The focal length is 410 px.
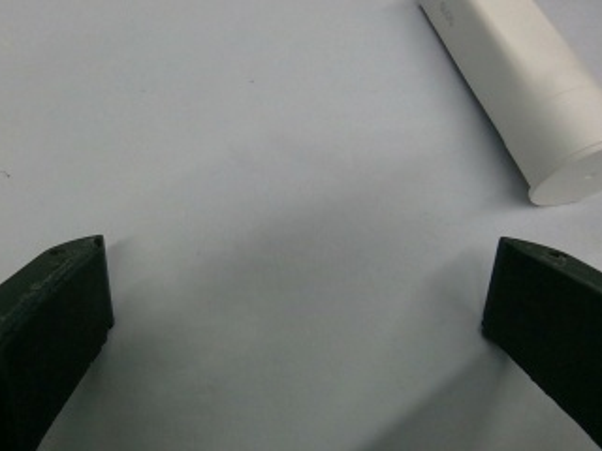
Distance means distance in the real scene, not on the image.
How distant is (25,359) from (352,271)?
0.250 ft

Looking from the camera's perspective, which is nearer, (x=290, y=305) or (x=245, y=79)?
(x=290, y=305)

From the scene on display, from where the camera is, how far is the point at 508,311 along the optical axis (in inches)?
3.38

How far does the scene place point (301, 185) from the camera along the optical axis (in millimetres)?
120

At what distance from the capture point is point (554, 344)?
77 mm

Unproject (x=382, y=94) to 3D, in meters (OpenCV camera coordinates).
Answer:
(0.026, -0.043, 0.137)

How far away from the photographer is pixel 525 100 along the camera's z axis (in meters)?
0.113

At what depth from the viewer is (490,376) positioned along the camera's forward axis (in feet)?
0.329

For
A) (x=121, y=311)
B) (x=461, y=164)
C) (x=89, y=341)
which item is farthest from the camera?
(x=461, y=164)

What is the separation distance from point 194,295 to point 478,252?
0.251ft

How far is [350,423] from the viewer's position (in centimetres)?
9.3

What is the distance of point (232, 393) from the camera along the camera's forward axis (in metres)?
0.094

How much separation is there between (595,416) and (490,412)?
0.095 feet

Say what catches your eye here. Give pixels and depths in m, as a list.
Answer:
- tube [542,104]: 0.110 m

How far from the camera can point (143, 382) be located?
0.094 m

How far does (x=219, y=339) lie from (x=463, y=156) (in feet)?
0.293

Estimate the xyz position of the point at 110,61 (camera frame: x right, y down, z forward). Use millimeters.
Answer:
(-68, -58, 138)

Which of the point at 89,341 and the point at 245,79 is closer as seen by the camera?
the point at 89,341
